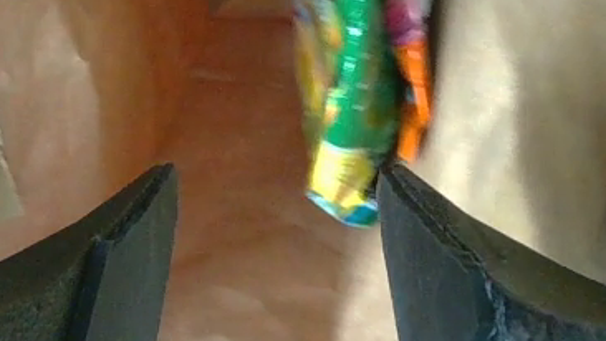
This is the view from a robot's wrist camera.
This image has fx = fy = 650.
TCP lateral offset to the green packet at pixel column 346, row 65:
Right by 24 mm.
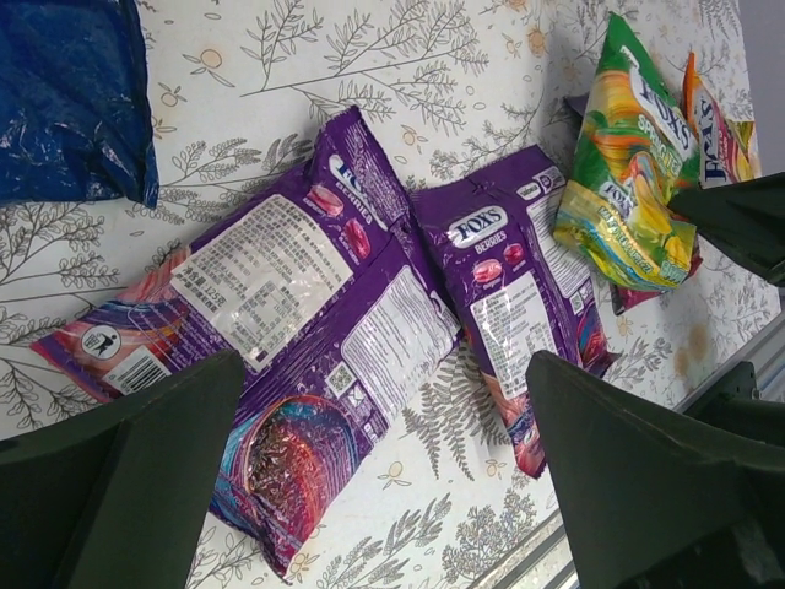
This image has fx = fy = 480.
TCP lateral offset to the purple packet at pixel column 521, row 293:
Right by 76 mm.
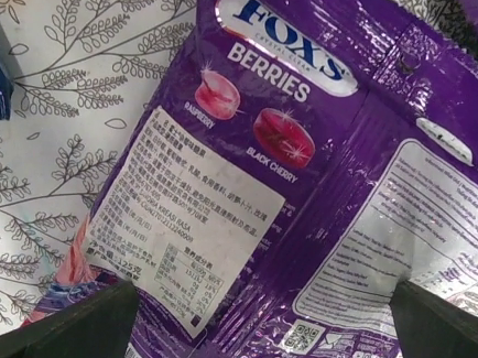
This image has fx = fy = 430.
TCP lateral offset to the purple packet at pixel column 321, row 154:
Right by 17 mm.
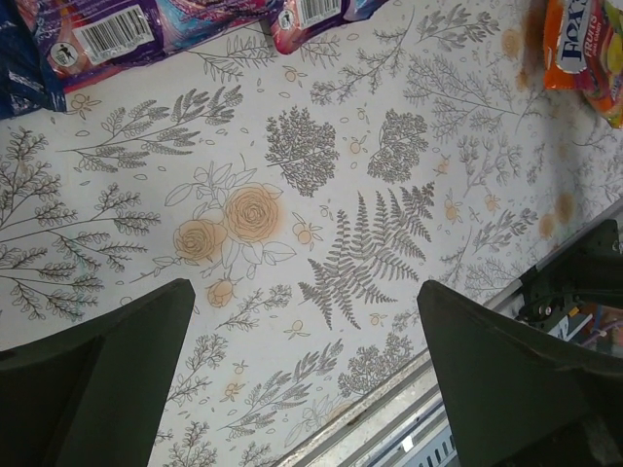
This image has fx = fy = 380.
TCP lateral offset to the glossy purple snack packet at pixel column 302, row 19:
Left by 3 mm.
